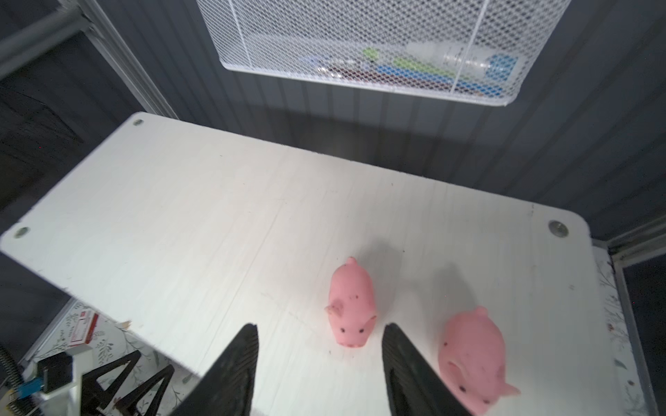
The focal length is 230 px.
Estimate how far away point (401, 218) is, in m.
0.198
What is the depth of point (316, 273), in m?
0.182
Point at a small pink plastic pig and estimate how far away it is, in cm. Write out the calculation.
Pixel: (352, 309)
Edge pixels: (326, 306), (374, 299)
Size in pixels = √((374 - 326)² + (306 - 299)²) = 49 px
Real size ≈ 3.0 cm
Distance = focal length × real size / size in pixels = 230 × 3.0 / 49 = 14.1 cm
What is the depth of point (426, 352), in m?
0.149
